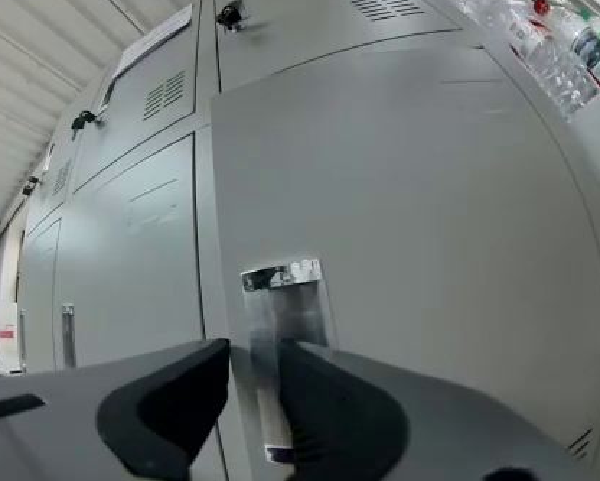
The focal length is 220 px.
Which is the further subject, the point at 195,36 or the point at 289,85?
the point at 195,36

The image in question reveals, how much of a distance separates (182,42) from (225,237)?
14.16 inches

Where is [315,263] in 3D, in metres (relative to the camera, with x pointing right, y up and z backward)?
(0.009, -0.013, -0.125)

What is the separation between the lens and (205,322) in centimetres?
13.7

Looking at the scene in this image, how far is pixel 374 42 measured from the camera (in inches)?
6.32

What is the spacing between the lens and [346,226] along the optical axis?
13.1cm

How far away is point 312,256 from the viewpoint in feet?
0.43

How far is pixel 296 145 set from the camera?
150 mm

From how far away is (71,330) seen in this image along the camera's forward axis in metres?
0.17

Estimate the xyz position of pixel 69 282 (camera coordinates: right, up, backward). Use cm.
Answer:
(-29.5, -5.9, -18.6)

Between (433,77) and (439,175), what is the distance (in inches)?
3.60

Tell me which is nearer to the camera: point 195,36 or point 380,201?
point 380,201

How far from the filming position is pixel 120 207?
18.5 centimetres

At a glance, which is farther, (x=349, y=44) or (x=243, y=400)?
(x=349, y=44)

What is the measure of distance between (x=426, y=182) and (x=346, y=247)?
64 millimetres

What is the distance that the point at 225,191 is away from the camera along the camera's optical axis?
156 mm

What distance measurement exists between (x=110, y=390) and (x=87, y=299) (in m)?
0.23
